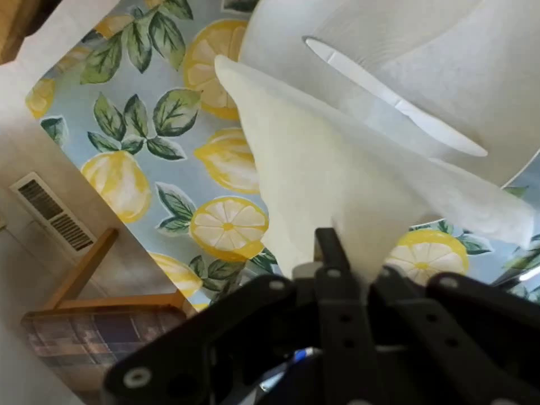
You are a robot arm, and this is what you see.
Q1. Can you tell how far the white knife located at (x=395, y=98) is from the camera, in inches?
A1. 12.1 in

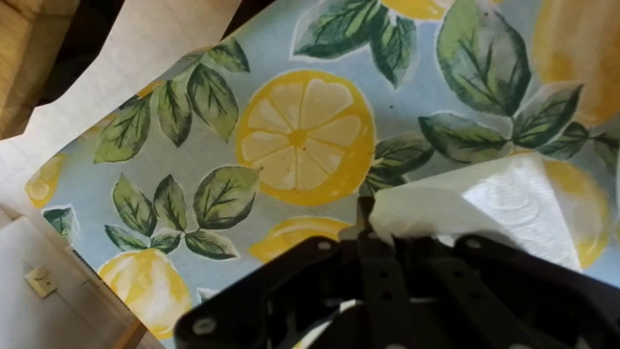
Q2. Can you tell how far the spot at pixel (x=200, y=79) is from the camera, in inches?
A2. 7.5 in

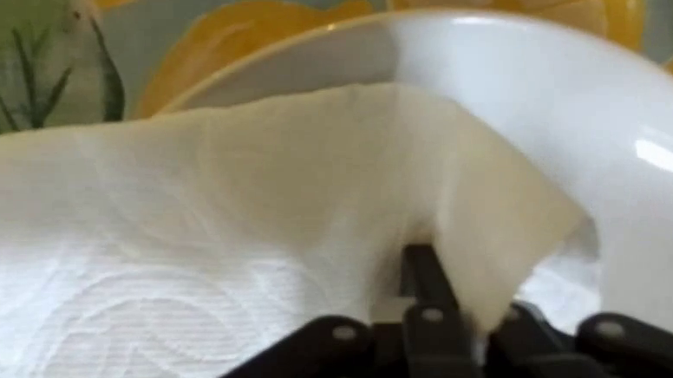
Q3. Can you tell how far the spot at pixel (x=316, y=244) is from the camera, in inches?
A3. 6.3 in

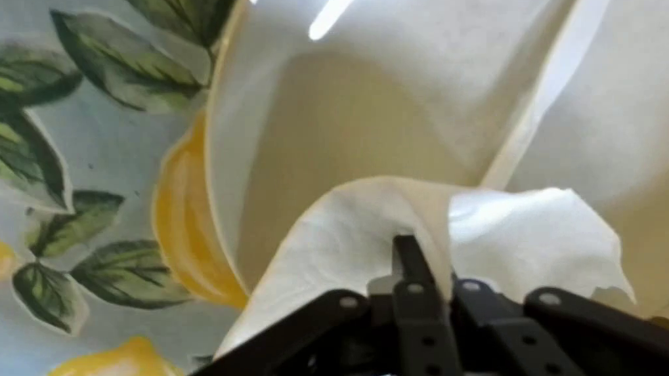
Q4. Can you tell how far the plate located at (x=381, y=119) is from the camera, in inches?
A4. 6.9 in

